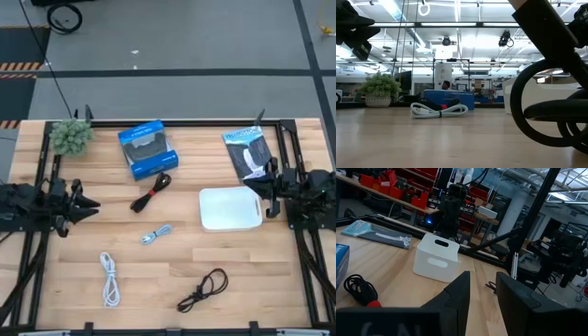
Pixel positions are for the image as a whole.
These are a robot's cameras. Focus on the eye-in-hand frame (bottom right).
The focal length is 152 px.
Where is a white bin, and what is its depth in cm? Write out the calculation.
Pixel: (437, 256)
Opposite edges: (416, 251), (460, 264)
Span in pixels = sqrt((460 - 416)^2 + (264 - 251)^2) = 46 px
Physical span: about 13.3 cm
Depth = focal length * physical span / span in pixels = 152 * 13.3 / 46 = 43.9 cm
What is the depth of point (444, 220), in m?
0.684
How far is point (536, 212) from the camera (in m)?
0.723
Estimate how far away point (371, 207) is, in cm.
254.6
